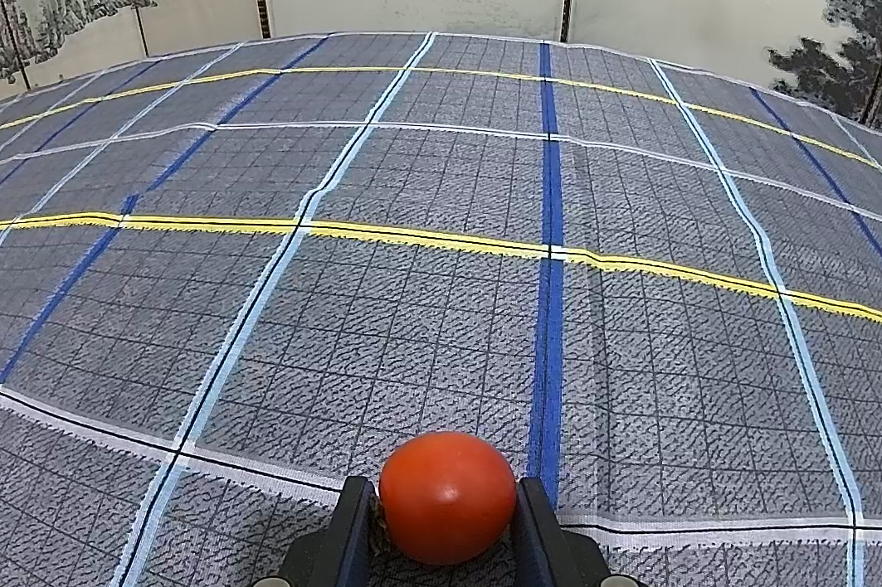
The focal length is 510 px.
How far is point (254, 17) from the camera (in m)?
0.692
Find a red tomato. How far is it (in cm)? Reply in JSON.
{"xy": [445, 487], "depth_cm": 10.1}
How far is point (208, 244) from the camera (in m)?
0.199
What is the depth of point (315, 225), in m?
0.204
